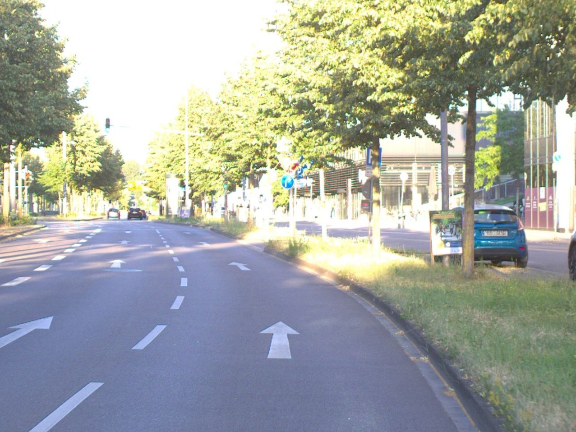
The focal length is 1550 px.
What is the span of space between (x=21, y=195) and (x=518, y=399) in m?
65.9

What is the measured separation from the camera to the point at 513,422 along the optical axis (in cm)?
1014

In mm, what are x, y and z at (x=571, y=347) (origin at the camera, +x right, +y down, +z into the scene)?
(2648, 1221, 14516)

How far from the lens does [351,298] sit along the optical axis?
25.5 meters

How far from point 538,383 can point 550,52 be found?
538cm

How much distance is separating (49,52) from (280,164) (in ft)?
75.4

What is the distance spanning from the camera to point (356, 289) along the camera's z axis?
28139 millimetres

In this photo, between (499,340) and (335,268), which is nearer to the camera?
(499,340)

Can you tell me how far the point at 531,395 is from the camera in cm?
1088

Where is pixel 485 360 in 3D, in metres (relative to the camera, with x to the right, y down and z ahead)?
(1.69, 1.24, 13.30)

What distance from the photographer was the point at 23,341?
1678cm

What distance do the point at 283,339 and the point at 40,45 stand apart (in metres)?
37.2

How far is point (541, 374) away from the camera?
11578mm

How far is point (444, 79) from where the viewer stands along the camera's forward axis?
2462cm

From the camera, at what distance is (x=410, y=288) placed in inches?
959

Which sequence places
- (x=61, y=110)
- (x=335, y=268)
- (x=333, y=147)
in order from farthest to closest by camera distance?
(x=61, y=110) → (x=333, y=147) → (x=335, y=268)

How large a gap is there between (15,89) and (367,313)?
81.5 feet

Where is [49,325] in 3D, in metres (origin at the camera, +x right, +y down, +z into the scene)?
(-2.91, 1.33, 18.80)

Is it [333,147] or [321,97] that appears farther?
[333,147]

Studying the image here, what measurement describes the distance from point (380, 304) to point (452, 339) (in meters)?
8.44

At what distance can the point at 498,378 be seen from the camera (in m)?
12.2

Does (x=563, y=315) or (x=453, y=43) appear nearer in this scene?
(x=563, y=315)

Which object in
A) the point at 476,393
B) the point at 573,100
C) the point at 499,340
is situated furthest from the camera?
the point at 573,100
